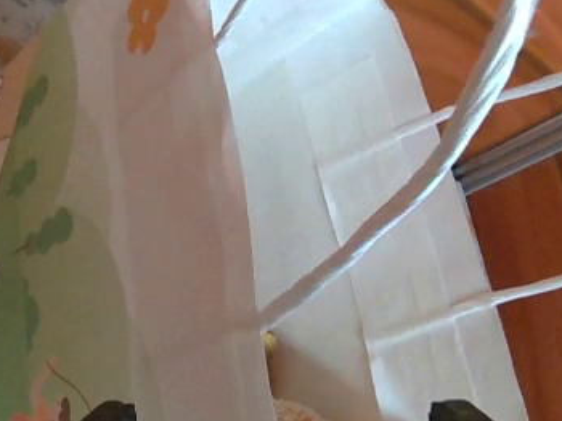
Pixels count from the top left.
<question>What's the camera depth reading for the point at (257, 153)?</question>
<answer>About 26.5 centimeters</answer>
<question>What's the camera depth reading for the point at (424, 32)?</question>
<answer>About 67.3 centimeters</answer>
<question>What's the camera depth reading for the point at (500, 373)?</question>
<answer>About 21.3 centimeters</answer>
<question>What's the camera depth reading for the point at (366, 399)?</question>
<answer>About 23.9 centimeters</answer>
